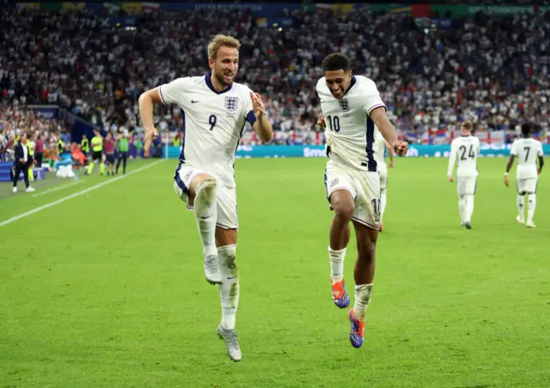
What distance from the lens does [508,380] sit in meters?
6.18

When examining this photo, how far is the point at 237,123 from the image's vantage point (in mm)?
7223

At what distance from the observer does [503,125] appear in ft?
186

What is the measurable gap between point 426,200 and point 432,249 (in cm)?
993

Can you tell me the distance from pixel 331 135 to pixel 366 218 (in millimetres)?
974

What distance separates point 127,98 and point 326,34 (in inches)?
682

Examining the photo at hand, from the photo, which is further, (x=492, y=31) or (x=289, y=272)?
(x=492, y=31)

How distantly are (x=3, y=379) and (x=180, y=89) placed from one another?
2843 mm

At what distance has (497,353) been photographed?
6.99 meters

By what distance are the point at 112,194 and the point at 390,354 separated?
20.2 m

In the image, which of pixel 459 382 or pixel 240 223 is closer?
pixel 459 382

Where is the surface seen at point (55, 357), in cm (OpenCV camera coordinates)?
(-186, 138, 691)

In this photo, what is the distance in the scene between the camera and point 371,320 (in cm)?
848

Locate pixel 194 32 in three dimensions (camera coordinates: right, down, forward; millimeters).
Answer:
(-6127, -12320, 62344)

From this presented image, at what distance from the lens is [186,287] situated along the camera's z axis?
10414 mm

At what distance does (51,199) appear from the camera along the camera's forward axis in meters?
24.7

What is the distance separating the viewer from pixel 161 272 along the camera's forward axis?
11.7 meters

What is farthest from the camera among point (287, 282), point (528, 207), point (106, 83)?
point (106, 83)

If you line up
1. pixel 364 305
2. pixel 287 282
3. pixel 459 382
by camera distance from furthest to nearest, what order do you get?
pixel 287 282 > pixel 364 305 > pixel 459 382

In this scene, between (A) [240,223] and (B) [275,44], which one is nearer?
(A) [240,223]

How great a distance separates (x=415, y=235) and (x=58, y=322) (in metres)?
9.02

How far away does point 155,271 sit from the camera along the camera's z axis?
1177cm

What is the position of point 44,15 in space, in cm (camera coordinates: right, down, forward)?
(-1720, -1332, 6094)
